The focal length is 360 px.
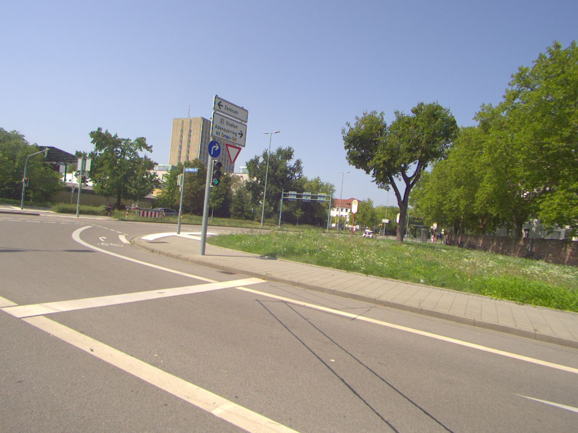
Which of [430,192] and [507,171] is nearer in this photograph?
[507,171]

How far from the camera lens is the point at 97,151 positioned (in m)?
51.0

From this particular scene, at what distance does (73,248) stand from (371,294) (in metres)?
9.07

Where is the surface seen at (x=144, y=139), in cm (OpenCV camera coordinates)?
(-2224, -1145, 5397)

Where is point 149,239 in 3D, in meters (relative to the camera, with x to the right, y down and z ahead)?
(-6.28, 1.00, 15.62)

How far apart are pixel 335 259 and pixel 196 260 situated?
4.63 metres

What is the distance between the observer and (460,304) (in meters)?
8.66

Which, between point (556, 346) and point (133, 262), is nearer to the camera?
point (556, 346)

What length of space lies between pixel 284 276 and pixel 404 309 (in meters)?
3.23

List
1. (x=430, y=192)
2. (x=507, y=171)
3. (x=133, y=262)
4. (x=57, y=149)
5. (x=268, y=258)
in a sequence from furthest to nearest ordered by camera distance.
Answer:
(x=57, y=149)
(x=430, y=192)
(x=507, y=171)
(x=268, y=258)
(x=133, y=262)

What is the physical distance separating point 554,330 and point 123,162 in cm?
5252

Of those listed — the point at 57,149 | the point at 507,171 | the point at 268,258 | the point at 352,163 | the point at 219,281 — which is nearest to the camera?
the point at 219,281

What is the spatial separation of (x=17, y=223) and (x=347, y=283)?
14.8 m

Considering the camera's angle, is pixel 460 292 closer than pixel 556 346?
No

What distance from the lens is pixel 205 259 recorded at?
1124 cm

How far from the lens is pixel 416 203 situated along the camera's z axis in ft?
210

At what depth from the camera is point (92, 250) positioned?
10845 millimetres

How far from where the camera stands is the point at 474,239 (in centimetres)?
5300

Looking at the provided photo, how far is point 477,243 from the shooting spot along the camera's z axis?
52.0 metres

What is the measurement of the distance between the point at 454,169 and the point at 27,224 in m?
39.0

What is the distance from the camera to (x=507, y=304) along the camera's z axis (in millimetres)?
9354

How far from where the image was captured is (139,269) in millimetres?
8744

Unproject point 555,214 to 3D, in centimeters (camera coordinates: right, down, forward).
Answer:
(2122, -11, 2972)
